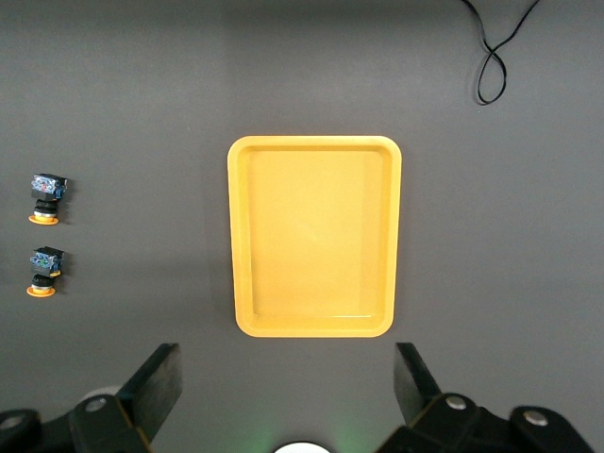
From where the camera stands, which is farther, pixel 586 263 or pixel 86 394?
pixel 86 394

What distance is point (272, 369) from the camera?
2.186 ft

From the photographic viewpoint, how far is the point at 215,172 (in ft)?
1.930

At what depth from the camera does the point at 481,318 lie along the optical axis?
0.636m

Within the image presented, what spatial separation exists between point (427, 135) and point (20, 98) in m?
0.640

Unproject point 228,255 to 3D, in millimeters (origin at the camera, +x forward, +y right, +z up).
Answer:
(618, -128, -46)

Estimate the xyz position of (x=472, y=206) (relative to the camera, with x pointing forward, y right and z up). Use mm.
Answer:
(592, 273, 35)

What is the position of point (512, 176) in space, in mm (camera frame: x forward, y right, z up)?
(581, 334, 82)

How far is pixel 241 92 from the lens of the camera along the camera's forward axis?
0.560 metres

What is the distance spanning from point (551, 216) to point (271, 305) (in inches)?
19.27

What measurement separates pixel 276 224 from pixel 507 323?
1.446 ft

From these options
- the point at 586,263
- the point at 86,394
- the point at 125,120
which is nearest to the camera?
the point at 125,120

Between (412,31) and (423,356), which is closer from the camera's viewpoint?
(412,31)

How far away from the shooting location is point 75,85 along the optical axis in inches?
22.13

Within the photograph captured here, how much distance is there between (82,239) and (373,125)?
520 millimetres

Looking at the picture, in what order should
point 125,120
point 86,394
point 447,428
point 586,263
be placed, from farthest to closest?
1. point 86,394
2. point 586,263
3. point 125,120
4. point 447,428

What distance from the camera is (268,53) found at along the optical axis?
0.547 meters

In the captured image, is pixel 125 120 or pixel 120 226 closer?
pixel 125 120

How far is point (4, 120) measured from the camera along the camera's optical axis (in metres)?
0.576

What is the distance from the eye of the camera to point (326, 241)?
609 millimetres

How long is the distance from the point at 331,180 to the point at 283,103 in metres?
0.141

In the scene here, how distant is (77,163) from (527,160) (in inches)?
28.44

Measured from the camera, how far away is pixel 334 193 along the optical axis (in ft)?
1.938
